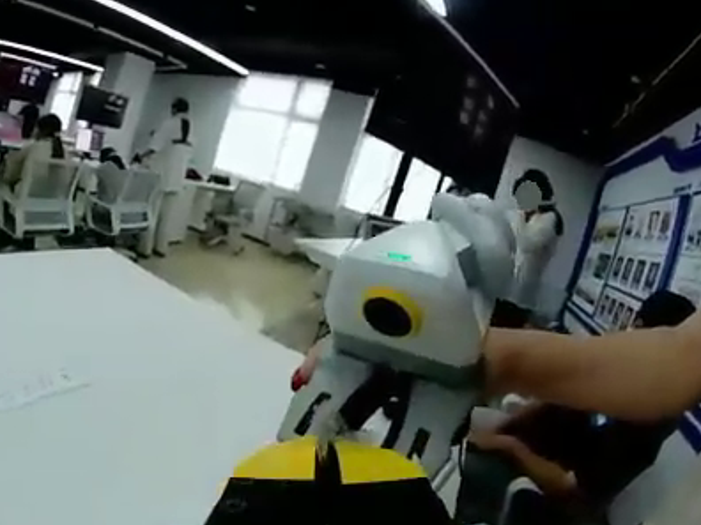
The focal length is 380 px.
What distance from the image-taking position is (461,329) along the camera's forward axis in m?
0.150

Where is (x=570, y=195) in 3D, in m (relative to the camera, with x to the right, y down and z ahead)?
(2.748, -0.830, 4.044)

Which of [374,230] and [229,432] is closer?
[229,432]

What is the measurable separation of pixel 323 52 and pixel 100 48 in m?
4.197

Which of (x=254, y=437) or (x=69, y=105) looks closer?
(x=254, y=437)

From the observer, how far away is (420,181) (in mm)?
4881

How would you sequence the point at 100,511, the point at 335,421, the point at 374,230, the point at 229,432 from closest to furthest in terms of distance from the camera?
the point at 335,421, the point at 100,511, the point at 229,432, the point at 374,230

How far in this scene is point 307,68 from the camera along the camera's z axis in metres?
5.061

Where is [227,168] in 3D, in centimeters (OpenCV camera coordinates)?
(-193.8, -149.7, 561.5)

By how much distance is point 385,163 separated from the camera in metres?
5.024

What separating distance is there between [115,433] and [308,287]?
3920 mm

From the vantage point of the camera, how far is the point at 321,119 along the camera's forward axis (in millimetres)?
5230

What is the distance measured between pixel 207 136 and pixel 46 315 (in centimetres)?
580.7

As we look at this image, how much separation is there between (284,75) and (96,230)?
13.073 feet

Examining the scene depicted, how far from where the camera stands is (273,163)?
5.438m

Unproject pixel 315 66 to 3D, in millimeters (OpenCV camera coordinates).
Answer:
(-417, -2561, 4414)

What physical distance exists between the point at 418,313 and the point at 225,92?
6.462 metres

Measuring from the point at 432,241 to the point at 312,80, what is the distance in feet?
19.079

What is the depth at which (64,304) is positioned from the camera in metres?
0.635

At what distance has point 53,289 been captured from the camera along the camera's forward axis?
2.211ft

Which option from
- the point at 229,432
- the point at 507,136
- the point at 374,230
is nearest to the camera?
the point at 229,432

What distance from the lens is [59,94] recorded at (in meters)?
4.632
